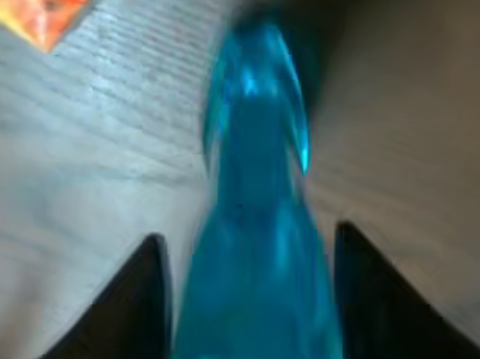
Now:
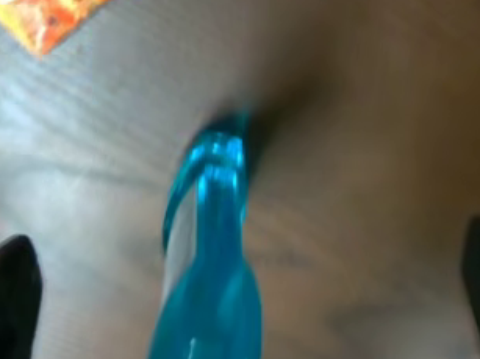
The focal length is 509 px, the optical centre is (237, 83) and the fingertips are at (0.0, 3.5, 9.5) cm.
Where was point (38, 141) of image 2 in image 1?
[75, 147]
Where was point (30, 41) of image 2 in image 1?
[30, 33]
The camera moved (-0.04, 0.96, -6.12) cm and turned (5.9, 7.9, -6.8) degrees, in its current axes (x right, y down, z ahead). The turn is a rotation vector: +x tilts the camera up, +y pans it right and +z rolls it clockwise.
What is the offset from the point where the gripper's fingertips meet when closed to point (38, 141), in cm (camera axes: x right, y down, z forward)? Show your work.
Match in image 1: (75, 147)
Lens distortion: small
Without the rotation = (75, 147) rotated by (-5.9, -7.9, 6.8) degrees = (-20, 181)
Shift in x = -20 - 38 = -58 px
Pixels from centre = -20 - 237 = -257 px
Depth = (focal length * move right - pixels from centre * move ahead) / shift = (509 * (-0.04) - (-257) * (-6.12)) / (-58) = (-20.36 - 1572.84) / (-58) = -1593.2 / (-58) = 27.5 cm
Right of the camera = (x - centre x) * depth / focal length = (38 - 237) * 27.5 / 509 = -10.8 cm
Down from the camera = (y - centre y) * depth / focal length = (141 - 83) * 27.5 / 509 = 3.1 cm
From the fingertips = (right, down, depth) - fingertips = (-10.8, 3.1, 27.5) - (0.0, 3.5, 9.5) = (-10.8, -0.4, 18.0) cm
Would closing now pinch that exact spot? no
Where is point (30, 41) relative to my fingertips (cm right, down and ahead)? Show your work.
Match in image 1: (30, 33)
Lens distortion: small
Without the rotation = (30, 33) rotated by (-5.9, -7.9, 6.8) degrees = (-50, 54)
Shift in x = -50 - 30 = -80 px
Pixels from centre = -50 - 237 = -287 px
Depth = (focal length * move right - pixels from centre * move ahead) / shift = (509 * (-0.04) - (-287) * (-6.12)) / (-80) = (-20.36 - 1756.44) / (-80) = -1776.8 / (-80) = 22.2 cm
Right of the camera = (x - centre x) * depth / focal length = (30 - 237) * 22.2 / 509 = -9.0 cm
Down from the camera = (y - centre y) * depth / focal length = (41 - 83) * 22.2 / 509 = -1.8 cm
From the fingertips = (right, down, depth) - fingertips = (-9.0, -1.8, 22.2) - (0.0, 3.5, 9.5) = (-9.0, -5.3, 12.7) cm
Would closing now pinch that exact spot? no
